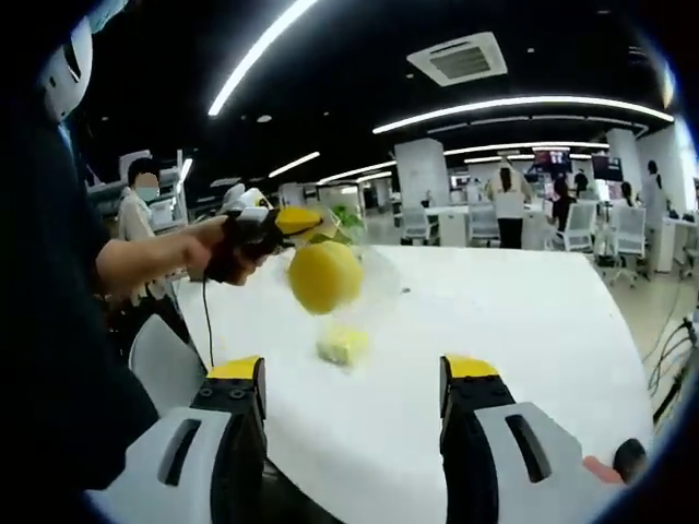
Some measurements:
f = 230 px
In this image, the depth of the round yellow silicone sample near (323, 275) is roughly 22 centimetres.
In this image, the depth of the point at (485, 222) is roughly 274 centimetres.
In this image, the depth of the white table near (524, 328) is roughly 39 centimetres.
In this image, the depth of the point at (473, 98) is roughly 280 centimetres.
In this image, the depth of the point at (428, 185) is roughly 523 centimetres.
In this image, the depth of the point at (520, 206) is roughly 212 centimetres.
